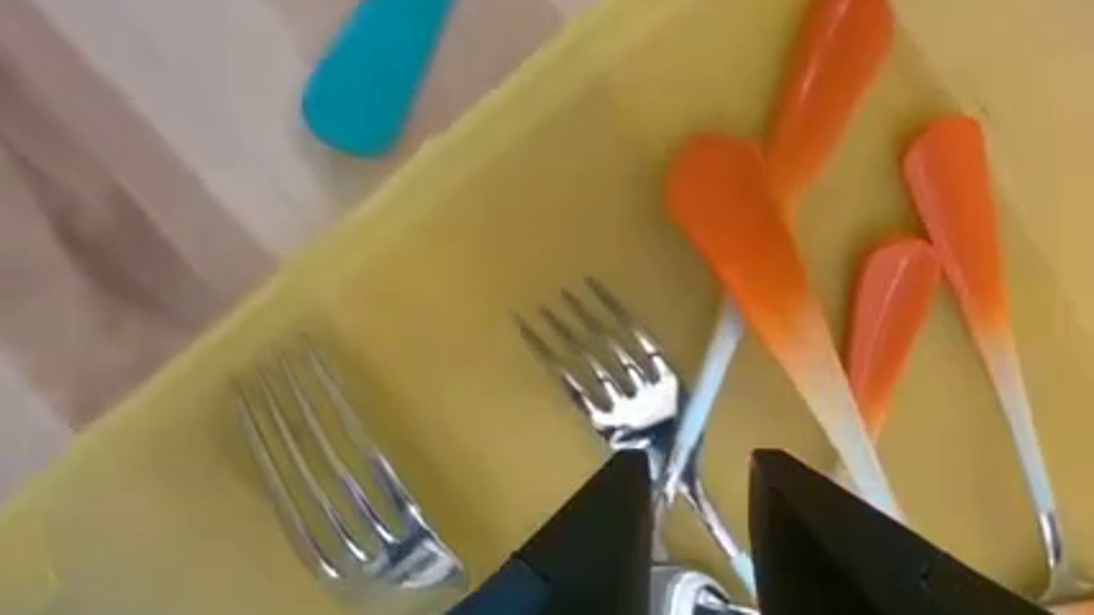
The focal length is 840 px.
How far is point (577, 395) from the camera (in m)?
0.182
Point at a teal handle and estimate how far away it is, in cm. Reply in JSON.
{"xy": [393, 29], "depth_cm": 15.5}
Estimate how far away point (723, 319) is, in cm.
17.9
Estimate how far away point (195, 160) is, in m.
0.161
